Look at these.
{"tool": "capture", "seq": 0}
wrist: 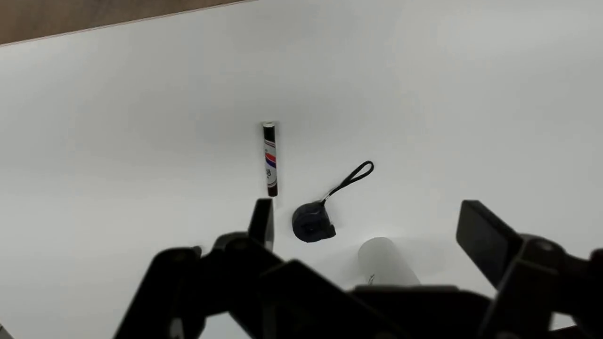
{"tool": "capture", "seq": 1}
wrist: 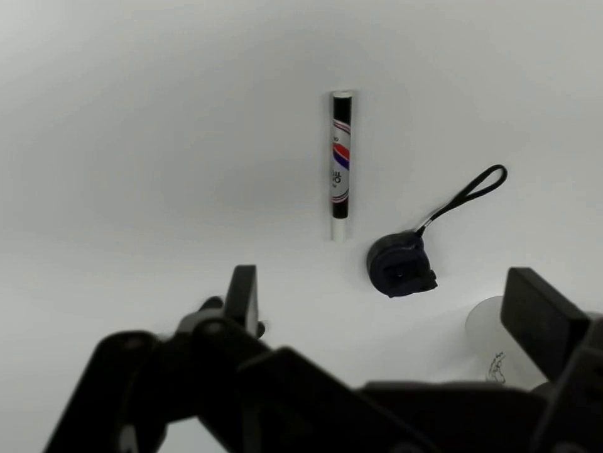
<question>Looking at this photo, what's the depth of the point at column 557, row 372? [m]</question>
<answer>0.131 metres</answer>
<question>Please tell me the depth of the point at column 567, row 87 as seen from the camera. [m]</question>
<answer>0.415 metres</answer>
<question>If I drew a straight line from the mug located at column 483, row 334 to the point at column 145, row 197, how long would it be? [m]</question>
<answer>0.372 metres</answer>
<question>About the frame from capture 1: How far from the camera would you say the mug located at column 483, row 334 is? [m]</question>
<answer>0.489 metres</answer>
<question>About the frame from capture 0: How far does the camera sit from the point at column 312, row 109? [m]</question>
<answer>0.491 metres</answer>
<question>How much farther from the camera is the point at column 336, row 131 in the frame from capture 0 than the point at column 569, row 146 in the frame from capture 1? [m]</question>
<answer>0.072 metres</answer>
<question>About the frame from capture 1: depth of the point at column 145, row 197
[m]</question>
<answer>0.435 metres</answer>
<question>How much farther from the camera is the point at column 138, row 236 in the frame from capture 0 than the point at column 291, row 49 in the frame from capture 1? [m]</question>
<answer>0.163 metres</answer>
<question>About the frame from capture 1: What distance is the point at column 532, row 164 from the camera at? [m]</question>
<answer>0.446 metres</answer>
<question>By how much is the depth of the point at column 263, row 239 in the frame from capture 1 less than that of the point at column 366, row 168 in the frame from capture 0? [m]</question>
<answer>0.083 metres</answer>
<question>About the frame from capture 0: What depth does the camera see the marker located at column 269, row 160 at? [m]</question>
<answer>0.503 metres</answer>
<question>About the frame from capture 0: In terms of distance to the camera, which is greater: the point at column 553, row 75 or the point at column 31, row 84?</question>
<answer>The point at column 553, row 75</answer>
